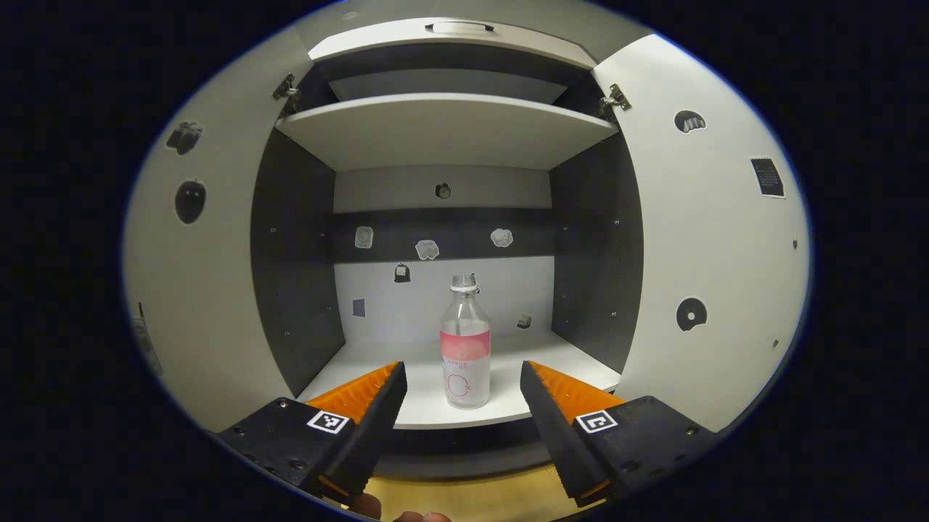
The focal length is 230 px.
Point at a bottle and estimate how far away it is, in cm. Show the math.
Position in the image: (466, 321)
Endpoints: (440, 341), (490, 341)
Size in pixels = 490 - 440 = 50 px
Physical size ≈ 5.4 cm
Depth = focal length * physical size / size in pixels = 230 * 5.4 / 50 = 24.8 cm
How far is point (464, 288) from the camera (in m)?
0.237
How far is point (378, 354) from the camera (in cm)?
41.3
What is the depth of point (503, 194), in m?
0.467
